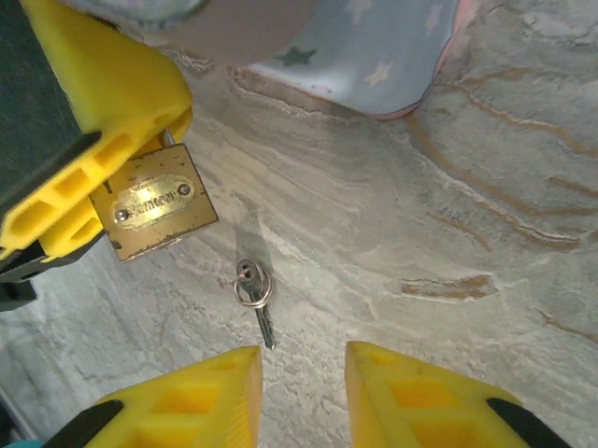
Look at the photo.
One statement says the brass padlock is right of the image centre; another says it is left. Which should be rejected, the first or the second?
(A) the first
(B) the second
A
If the key at (254, 282) started tipping sideways toward the brass padlock, which side of the key at (254, 282), left or right as the camera sees it, would need a brace?
(A) left
(B) right
A
With y measured upward from the image's bottom edge, which of the key at (254, 282) or the brass padlock comes first when sorting by y ascending?
(A) the brass padlock
(B) the key
B
